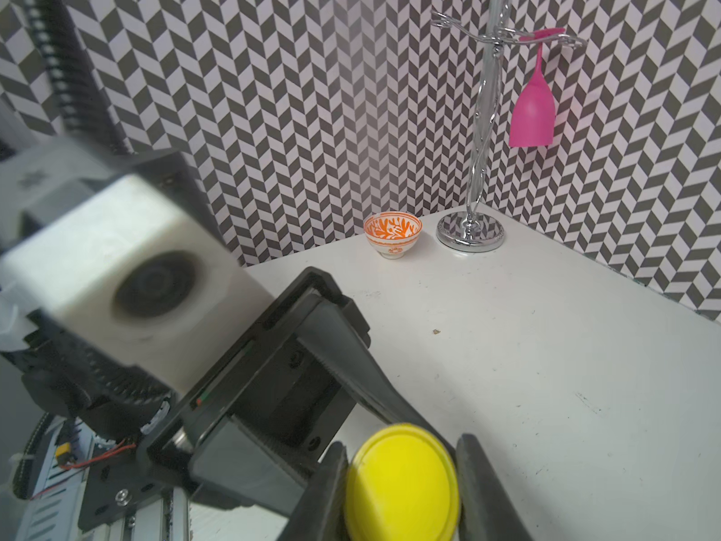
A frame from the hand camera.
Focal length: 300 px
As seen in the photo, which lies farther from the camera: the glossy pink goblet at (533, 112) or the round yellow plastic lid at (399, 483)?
glossy pink goblet
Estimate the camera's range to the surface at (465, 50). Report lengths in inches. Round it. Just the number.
26
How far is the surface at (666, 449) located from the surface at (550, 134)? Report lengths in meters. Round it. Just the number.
0.51
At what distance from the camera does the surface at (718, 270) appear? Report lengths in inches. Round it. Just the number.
16
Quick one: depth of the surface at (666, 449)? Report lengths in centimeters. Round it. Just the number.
29
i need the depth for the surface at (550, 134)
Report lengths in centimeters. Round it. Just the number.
57
